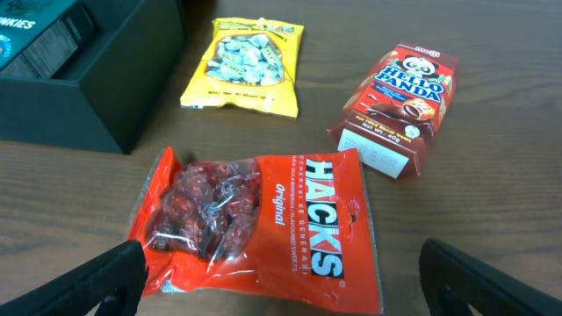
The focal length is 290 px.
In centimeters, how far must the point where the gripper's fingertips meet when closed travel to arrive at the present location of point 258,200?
9.5

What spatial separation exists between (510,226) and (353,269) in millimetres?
142

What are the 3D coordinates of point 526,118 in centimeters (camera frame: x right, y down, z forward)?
(25.1, -3.8, 28.6)

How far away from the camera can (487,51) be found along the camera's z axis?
352 millimetres

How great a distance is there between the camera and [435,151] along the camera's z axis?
0.849 feet

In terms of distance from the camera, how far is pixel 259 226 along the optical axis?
0.579ft

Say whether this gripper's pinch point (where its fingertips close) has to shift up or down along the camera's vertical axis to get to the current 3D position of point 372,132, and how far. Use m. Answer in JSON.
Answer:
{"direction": "up", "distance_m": 0.054}

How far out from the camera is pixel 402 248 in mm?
206

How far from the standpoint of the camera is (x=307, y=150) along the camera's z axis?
255mm

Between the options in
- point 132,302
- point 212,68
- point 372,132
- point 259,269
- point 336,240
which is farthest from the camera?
point 212,68

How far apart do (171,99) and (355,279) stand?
23.3cm

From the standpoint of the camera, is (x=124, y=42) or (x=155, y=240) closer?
(x=155, y=240)

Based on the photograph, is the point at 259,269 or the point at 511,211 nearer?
the point at 259,269

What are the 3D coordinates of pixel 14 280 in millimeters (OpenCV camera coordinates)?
(-174, 81, 186)

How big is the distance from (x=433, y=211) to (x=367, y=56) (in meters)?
0.199

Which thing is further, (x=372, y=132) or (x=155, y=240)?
(x=372, y=132)

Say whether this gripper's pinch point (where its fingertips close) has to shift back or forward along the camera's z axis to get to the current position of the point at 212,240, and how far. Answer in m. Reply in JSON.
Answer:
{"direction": "forward", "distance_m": 0.080}

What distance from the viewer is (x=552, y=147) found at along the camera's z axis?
26.5 centimetres

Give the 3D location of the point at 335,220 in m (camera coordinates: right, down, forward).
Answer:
(0.039, 0.043, 0.193)

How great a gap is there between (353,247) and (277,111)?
0.142 metres

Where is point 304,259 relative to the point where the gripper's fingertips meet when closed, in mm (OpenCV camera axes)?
(16, 27, 77)

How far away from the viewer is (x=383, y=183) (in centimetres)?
23.8

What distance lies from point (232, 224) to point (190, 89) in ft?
0.493

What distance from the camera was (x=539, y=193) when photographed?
0.236 meters

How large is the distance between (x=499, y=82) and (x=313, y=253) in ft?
1.002

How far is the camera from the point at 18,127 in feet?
0.755

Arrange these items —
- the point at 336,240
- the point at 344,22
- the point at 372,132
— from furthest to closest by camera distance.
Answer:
1. the point at 344,22
2. the point at 372,132
3. the point at 336,240
